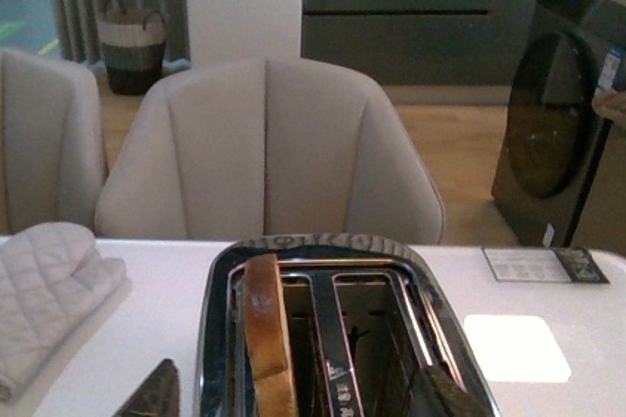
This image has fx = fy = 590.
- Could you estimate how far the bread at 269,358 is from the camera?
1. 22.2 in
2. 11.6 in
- 2.
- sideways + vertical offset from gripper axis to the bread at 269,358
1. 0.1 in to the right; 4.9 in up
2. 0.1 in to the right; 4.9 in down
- 2.
